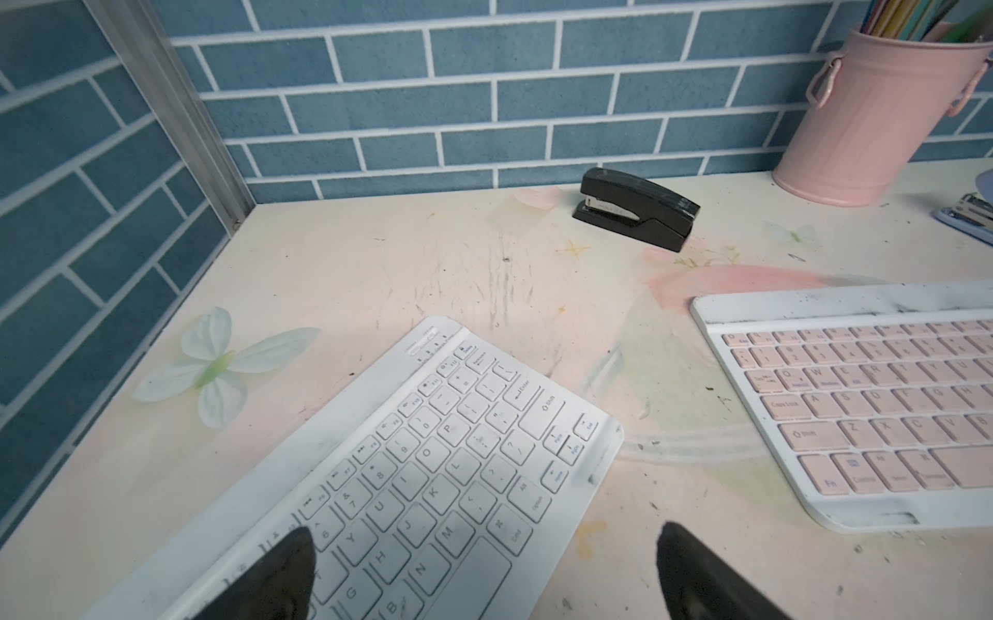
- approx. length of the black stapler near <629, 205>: 9.7 cm
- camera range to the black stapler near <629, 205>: 30.3 cm
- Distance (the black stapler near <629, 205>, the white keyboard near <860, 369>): 18.5 cm
